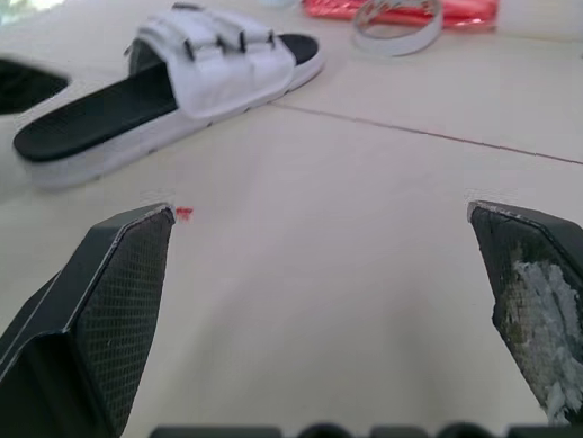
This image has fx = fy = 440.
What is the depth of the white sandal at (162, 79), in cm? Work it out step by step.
Actual span ≈ 21.3 cm
Edge pixels: (14, 145), (272, 31)
Apparent span = √((272 - 14)² + (145 - 31)²) = 282 px
Distance = focal length · actual span / apparent span = 440 · 21.3 / 282 = 33.2 cm
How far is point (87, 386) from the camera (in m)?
0.062
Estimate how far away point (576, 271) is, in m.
0.064
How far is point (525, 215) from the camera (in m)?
0.079
